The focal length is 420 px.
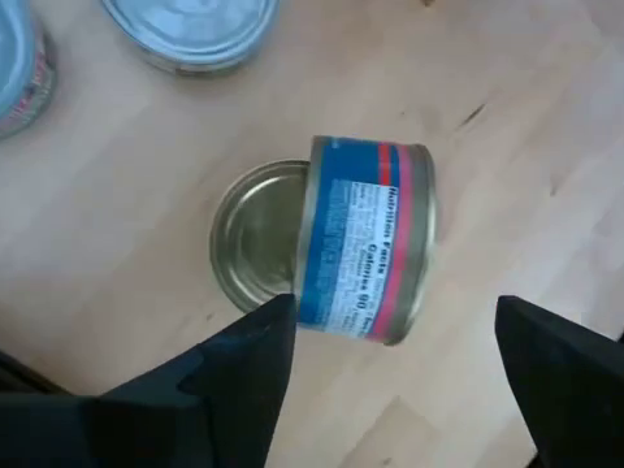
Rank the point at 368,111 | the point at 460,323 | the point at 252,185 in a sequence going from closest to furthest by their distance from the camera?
the point at 252,185, the point at 368,111, the point at 460,323

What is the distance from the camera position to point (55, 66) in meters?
0.214

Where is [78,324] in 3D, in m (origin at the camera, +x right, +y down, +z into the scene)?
(-0.122, 0.048, 0.230)

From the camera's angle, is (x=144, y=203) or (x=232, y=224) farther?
(x=144, y=203)

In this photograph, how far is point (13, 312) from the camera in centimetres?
22.2

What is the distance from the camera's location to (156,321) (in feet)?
0.784

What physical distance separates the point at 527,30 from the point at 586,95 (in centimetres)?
6.9

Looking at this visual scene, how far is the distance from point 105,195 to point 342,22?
0.162 m

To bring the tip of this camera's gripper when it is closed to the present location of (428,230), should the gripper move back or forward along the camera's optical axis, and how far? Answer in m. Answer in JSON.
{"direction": "forward", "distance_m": 0.031}

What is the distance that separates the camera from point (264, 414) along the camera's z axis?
8.0cm

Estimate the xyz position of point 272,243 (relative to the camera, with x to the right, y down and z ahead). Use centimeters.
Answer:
(-1.8, 0.5, 19.7)

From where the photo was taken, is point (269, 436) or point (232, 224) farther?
point (232, 224)

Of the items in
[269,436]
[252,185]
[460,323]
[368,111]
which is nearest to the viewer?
[269,436]

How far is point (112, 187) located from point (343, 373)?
6.81 inches

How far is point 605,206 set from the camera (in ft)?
1.006

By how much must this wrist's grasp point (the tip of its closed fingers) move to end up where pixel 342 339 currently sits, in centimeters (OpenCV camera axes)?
(0.1, 4.7, 15.8)

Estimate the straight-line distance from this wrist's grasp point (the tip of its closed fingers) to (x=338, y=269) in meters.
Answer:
0.033

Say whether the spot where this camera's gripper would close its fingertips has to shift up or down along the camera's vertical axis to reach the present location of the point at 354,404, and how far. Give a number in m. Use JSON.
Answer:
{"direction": "down", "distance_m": 0.092}

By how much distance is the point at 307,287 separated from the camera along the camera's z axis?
0.468 feet

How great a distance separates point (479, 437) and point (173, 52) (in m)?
0.318

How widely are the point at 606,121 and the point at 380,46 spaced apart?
0.618 ft

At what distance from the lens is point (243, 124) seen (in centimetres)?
23.7

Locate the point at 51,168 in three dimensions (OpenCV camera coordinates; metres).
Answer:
(-0.129, -0.033, 0.219)

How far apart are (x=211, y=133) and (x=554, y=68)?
0.238 metres

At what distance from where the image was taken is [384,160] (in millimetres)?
147

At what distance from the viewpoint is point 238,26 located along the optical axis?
0.199 meters

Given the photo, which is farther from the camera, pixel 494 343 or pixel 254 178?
pixel 254 178
